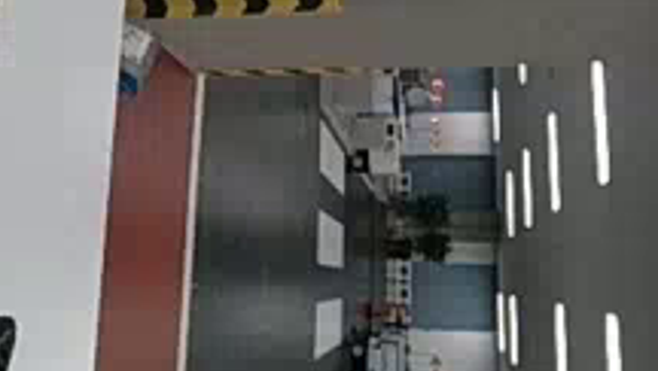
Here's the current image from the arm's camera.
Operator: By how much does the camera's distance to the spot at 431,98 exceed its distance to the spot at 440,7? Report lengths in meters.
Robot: 10.58 meters
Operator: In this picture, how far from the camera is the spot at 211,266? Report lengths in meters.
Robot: 3.45 meters
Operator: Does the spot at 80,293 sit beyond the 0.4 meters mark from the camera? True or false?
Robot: True
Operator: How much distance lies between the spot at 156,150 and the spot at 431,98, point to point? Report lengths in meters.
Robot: 10.60 meters
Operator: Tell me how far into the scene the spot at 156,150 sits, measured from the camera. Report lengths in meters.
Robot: 2.74 meters
